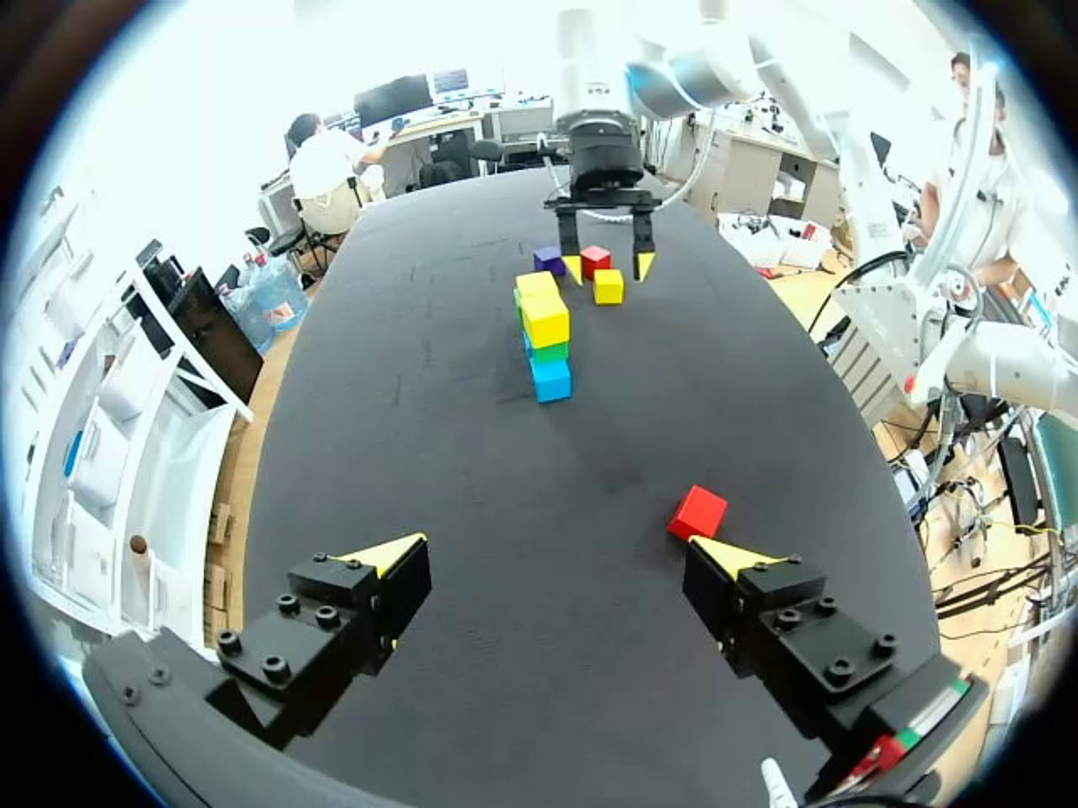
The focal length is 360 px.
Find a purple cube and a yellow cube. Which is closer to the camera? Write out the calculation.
Purple cube: at (548, 256), depth ≈ 41.0 cm
Yellow cube: at (544, 310), depth ≈ 26.1 cm
Comparison: 26.1 < 41.0
Closer: yellow cube
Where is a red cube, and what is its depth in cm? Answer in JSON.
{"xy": [698, 517], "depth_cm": 22.7}
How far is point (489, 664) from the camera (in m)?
0.199
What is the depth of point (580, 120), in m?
0.291
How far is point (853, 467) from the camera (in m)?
0.264
